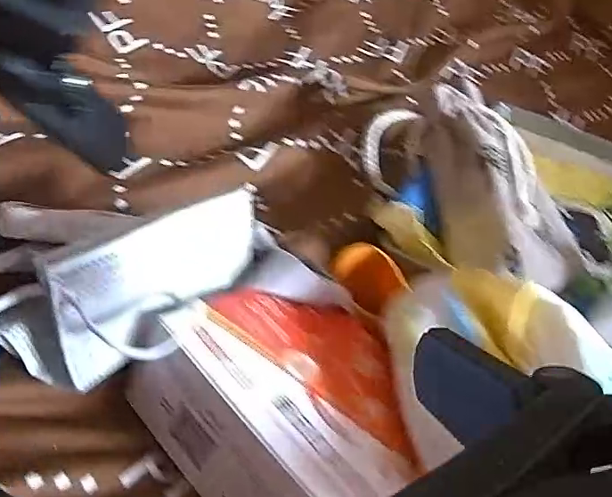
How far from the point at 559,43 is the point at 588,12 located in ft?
0.17

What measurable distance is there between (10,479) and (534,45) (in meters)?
0.55

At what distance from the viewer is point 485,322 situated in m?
0.22

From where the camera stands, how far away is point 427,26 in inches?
21.42

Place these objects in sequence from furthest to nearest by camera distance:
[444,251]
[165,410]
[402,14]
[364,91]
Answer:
[402,14], [364,91], [444,251], [165,410]

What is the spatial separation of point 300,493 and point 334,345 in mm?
66

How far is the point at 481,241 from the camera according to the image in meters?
0.34

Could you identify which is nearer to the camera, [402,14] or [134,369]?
[134,369]

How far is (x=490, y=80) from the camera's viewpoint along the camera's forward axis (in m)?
0.54

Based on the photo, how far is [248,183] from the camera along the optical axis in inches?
14.41

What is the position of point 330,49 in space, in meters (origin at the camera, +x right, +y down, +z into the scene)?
(0.021, -0.154, 0.500)

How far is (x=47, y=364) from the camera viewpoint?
0.20 meters

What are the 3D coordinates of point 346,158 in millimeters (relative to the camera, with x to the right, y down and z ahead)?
(26, -56, 414)

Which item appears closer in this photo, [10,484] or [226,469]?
[10,484]

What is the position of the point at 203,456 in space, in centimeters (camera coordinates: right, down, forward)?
(-3.2, 7.0, 21.1)

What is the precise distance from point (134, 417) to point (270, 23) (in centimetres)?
36.6

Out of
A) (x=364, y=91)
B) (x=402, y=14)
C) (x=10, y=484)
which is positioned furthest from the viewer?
(x=402, y=14)

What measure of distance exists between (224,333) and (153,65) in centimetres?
23.6

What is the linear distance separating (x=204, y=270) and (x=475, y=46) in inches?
15.46

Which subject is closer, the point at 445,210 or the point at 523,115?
the point at 445,210

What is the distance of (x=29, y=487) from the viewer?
18.0 centimetres

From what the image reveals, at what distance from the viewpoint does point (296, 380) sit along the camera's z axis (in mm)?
216

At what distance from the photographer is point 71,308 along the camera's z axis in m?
0.19
